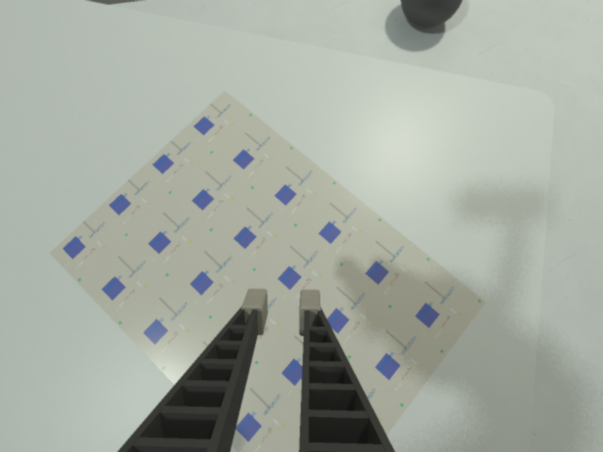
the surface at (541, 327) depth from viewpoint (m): 0.270
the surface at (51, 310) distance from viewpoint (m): 0.275
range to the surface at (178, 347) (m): 0.267
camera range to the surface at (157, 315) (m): 0.273
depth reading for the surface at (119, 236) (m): 0.290
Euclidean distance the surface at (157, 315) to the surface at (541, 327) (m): 0.306
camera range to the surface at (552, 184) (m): 0.299
